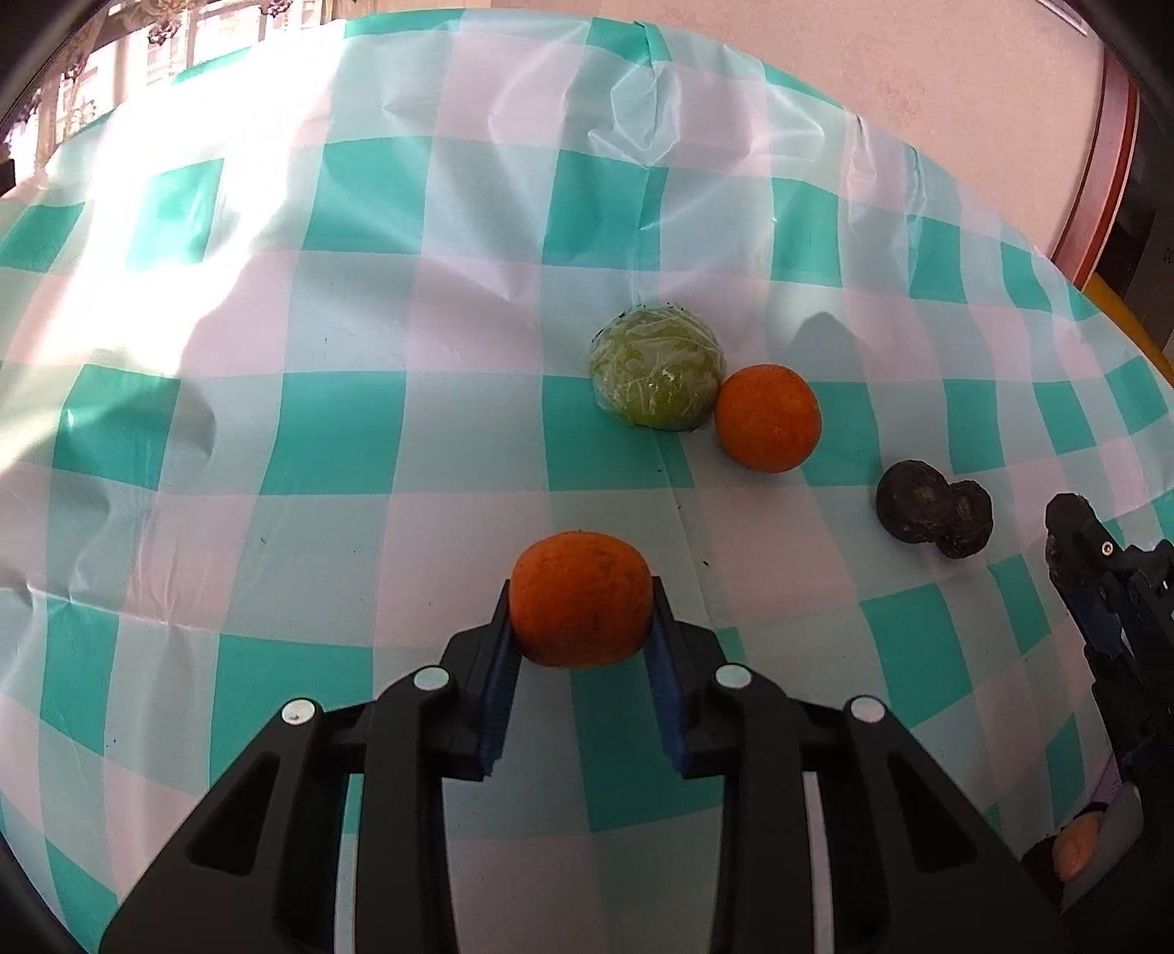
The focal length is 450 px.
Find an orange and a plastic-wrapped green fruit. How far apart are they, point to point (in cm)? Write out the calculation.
Orange: at (768, 419), depth ≈ 16.0 cm
Plastic-wrapped green fruit: at (658, 365), depth ≈ 16.6 cm
Offset in the image plane ≈ 4.6 cm
Depth offset = 16.6 − 16.0 = 0.6 cm
Distance = √(offset in the image plane² + depth offset²) = √(4.6² + 0.6²) = 4.6 cm
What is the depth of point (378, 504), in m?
0.15
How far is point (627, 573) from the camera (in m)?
0.10
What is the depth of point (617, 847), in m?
0.09
